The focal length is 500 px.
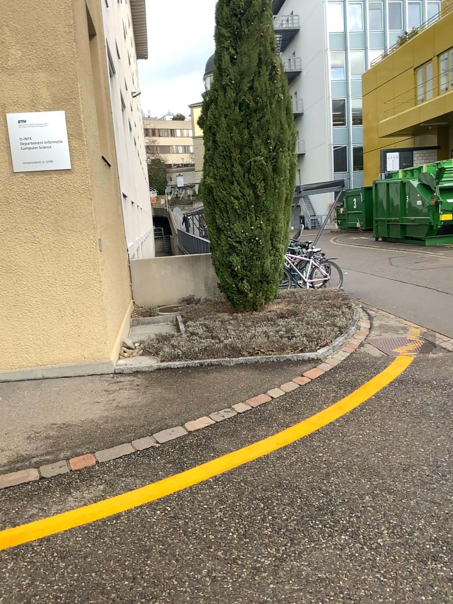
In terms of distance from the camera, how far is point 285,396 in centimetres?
418

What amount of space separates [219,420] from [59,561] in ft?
5.51

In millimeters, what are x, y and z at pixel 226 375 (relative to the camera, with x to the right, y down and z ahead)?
(10, 752, 4727)

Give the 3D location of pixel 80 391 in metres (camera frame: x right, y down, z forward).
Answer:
(-1.27, 0.84, 4.37)

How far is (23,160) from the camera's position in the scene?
4480mm

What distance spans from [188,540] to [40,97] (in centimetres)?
387

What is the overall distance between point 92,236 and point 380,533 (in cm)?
350

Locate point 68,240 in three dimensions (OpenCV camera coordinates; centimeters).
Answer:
(-146, -51, 465)

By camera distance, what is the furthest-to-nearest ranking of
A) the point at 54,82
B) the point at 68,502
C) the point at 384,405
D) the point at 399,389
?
the point at 54,82 → the point at 399,389 → the point at 384,405 → the point at 68,502

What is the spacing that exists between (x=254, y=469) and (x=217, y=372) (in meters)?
1.80

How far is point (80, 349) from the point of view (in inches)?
190

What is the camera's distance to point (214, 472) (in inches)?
118

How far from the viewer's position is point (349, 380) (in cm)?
446

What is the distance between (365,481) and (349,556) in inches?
26.1

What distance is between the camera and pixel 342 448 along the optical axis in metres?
3.25

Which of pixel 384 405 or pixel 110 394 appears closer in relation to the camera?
pixel 384 405

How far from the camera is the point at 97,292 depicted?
480 centimetres

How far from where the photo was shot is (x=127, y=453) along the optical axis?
3.29 m

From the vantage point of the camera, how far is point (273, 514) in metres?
2.58

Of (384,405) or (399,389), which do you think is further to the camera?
(399,389)

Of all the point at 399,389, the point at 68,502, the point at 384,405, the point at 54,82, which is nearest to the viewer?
the point at 68,502

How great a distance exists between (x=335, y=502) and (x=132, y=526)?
106 centimetres
